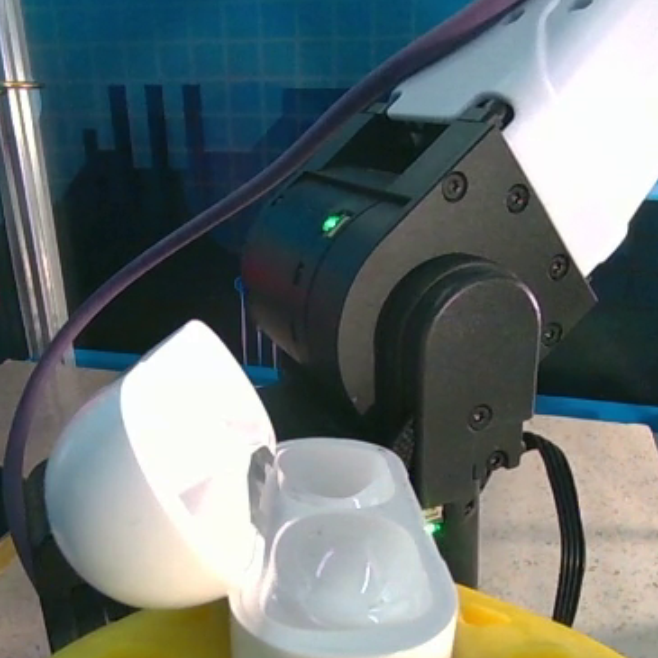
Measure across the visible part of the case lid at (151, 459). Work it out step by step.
Physical size ≈ 2.0 cm
Edges: (99, 394), (239, 570)
Apparent size = √((239 - 99)² + (570 - 394)²) = 225 px
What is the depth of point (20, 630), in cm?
42.1
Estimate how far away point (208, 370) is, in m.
0.086
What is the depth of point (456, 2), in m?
0.626
